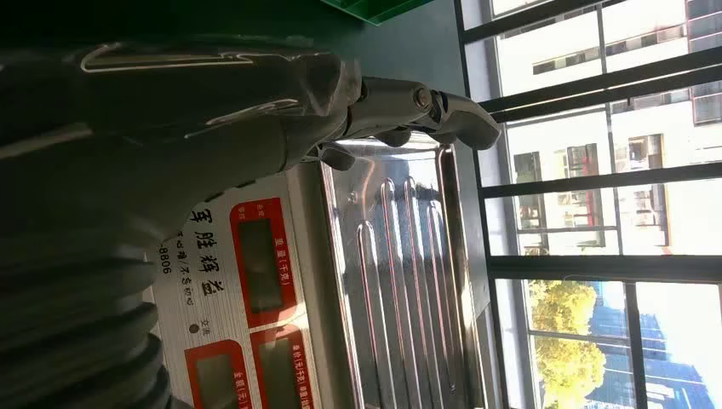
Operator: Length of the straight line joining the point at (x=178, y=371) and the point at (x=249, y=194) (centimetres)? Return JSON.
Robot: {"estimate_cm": 9.5}
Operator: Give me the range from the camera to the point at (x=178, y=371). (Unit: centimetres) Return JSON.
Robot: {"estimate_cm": 18.2}
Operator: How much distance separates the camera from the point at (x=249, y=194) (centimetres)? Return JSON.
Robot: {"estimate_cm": 19.5}
